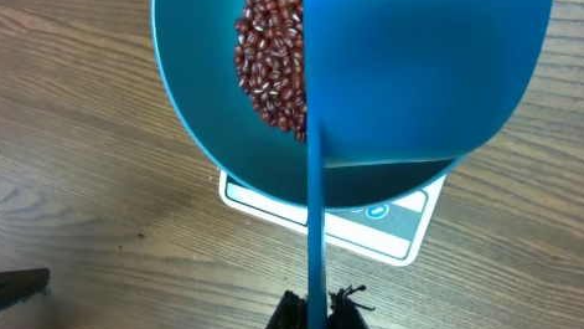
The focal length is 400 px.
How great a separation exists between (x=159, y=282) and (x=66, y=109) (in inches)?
6.74

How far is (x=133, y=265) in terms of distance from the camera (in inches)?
14.95

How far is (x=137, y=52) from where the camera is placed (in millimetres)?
327

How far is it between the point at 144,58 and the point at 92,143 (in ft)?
0.308

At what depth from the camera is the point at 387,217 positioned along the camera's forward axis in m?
0.266

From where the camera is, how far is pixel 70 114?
365mm

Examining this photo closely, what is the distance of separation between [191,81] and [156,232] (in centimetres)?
19.0

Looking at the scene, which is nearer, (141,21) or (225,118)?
(225,118)

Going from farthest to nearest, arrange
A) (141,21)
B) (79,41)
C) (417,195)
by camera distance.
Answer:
(79,41)
(141,21)
(417,195)

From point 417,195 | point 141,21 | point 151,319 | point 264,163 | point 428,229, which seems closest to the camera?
point 264,163

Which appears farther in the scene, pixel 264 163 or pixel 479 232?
pixel 479 232

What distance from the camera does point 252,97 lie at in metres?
0.240

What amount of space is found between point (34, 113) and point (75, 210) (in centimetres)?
9.3

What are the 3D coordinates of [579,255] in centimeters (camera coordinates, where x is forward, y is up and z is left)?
(24.5, -5.9, -18.9)

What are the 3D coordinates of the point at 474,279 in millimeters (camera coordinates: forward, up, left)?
(272, -82, -129)

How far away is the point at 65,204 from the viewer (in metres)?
0.392

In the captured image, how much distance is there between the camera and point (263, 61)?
23.3 centimetres

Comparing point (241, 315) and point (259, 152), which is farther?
point (241, 315)

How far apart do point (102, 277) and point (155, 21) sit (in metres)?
0.289

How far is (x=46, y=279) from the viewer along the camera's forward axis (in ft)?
0.673

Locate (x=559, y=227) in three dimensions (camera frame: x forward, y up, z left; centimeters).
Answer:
(24.6, -4.1, -17.5)

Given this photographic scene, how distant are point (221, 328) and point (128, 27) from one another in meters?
0.261

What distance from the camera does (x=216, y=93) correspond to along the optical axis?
0.225 meters
